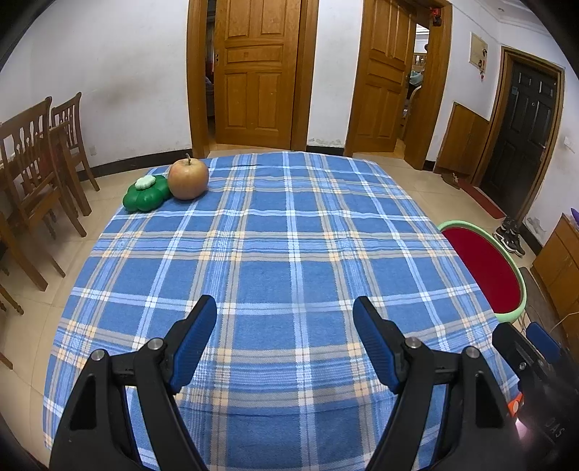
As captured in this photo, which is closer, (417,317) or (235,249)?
(417,317)

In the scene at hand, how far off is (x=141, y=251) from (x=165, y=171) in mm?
249

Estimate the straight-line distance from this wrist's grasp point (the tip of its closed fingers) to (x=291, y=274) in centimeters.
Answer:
10.4

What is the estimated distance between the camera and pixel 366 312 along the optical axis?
0.312 feet

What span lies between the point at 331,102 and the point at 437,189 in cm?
126.7

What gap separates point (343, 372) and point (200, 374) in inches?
4.62

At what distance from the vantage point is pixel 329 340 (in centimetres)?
18.0

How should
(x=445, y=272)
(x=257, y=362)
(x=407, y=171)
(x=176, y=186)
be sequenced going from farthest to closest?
(x=407, y=171)
(x=176, y=186)
(x=445, y=272)
(x=257, y=362)

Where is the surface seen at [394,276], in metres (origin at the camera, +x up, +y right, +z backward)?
(-0.043, 0.128, -0.239)

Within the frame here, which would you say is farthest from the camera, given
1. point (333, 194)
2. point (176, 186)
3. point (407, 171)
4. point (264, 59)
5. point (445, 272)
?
point (407, 171)

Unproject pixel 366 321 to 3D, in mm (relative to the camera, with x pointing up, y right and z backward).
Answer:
(-38, 37, -93)

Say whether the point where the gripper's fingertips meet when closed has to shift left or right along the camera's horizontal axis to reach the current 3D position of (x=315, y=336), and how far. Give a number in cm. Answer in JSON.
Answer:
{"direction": "right", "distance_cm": 2.5}

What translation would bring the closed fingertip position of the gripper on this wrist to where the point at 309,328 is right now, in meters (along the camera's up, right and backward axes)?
(-0.045, 0.021, -0.058)

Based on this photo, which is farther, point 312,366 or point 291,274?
point 291,274

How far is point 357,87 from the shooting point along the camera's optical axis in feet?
4.817

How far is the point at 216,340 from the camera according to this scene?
0.566 ft

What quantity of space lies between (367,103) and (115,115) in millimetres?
2379

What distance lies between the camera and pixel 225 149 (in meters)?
1.979

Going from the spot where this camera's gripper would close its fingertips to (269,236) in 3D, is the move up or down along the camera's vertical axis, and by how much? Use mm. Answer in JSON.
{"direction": "up", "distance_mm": 38}

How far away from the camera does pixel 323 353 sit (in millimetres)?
171

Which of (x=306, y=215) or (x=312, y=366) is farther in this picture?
(x=306, y=215)

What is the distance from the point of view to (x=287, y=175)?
40.2cm

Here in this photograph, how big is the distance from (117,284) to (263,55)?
2.064m

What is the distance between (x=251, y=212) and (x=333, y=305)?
174 mm

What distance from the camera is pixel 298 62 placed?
1.400m

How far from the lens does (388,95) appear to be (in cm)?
180.2

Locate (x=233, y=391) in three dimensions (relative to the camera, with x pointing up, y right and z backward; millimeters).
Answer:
(-118, -42, -140)
